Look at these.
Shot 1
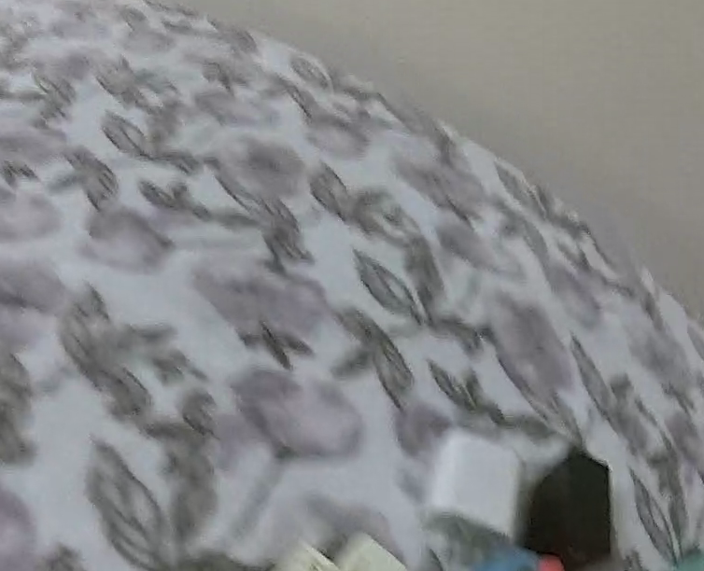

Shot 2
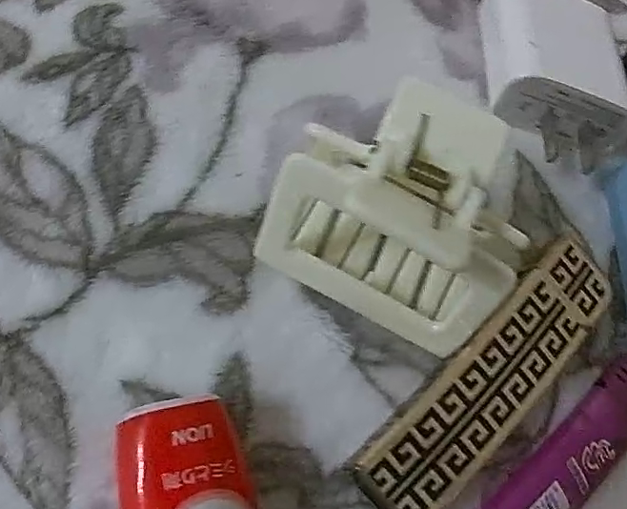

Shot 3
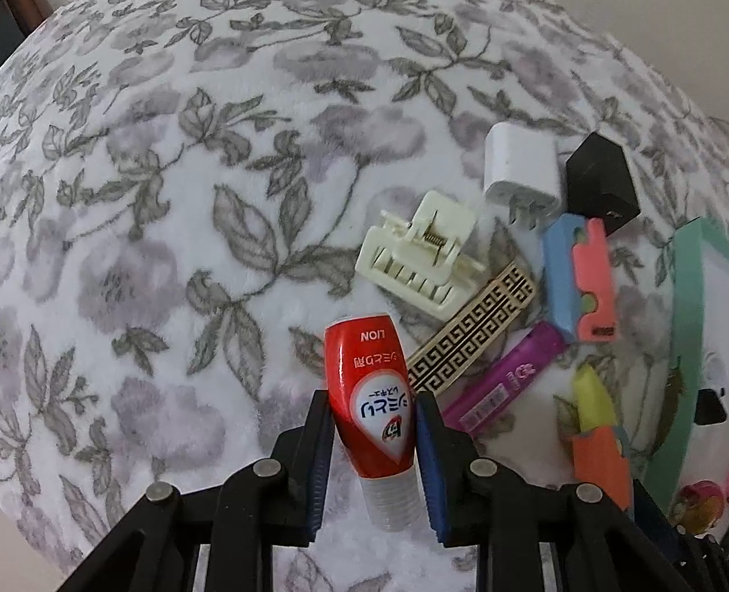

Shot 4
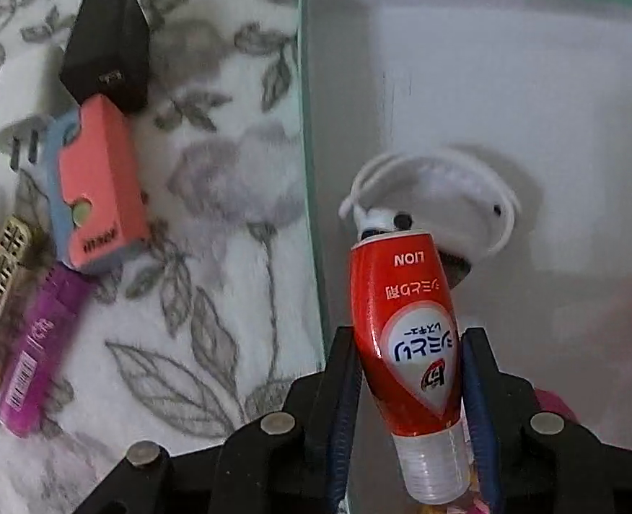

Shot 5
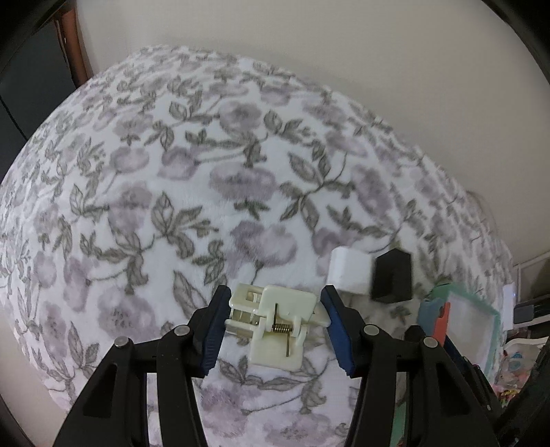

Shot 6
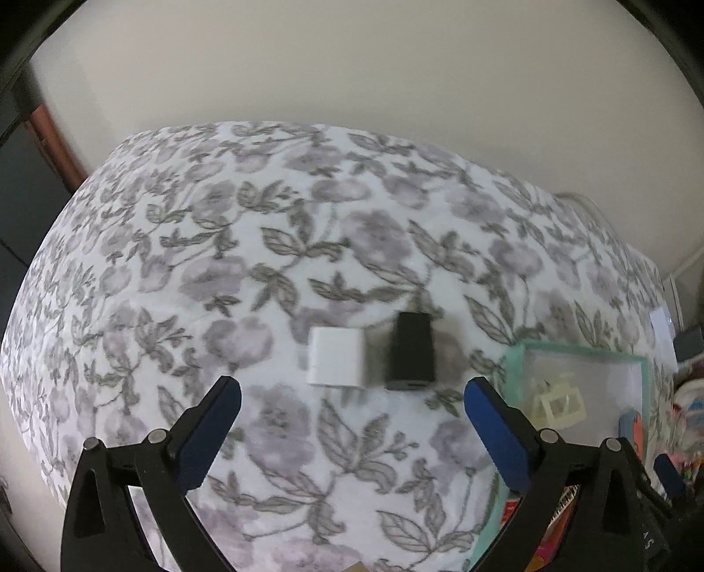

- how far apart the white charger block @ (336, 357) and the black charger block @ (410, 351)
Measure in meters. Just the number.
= 0.050
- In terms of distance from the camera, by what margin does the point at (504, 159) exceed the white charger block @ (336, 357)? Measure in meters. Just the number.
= 0.128
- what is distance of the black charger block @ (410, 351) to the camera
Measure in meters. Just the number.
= 0.170
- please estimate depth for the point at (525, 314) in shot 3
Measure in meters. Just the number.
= 0.167
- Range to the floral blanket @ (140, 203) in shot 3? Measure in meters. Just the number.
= 0.170
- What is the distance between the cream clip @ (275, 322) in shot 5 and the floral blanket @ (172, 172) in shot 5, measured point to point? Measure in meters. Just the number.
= 0.202
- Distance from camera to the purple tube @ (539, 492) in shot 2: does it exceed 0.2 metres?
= No.
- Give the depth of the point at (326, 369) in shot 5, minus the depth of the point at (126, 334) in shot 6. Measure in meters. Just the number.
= -0.036
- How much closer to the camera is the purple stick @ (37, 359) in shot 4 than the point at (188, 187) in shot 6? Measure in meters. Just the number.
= 0.140
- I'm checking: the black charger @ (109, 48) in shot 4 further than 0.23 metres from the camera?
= No.
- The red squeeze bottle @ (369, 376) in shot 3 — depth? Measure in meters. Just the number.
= 0.103
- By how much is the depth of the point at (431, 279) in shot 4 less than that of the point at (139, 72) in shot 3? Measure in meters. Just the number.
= 0.093
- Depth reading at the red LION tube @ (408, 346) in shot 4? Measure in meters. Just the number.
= 0.102
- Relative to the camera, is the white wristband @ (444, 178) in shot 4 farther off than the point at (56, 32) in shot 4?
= No.
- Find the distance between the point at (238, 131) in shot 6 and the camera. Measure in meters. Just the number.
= 0.345
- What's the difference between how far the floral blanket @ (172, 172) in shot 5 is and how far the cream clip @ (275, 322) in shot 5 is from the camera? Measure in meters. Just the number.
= 0.127
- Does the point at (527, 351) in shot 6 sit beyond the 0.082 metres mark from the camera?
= Yes.
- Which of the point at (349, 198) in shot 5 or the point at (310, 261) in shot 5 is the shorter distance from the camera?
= point at (310, 261) in shot 5
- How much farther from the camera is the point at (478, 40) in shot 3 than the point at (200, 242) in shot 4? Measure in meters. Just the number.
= 0.050
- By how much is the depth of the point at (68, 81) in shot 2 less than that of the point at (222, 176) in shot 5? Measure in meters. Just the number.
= 0.073
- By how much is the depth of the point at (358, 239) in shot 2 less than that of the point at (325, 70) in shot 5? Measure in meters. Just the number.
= 0.184
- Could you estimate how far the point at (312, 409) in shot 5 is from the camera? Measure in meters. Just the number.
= 0.154
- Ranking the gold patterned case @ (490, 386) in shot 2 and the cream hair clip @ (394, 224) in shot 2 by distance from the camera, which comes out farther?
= gold patterned case
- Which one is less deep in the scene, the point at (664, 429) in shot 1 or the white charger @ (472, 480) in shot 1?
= white charger @ (472, 480) in shot 1
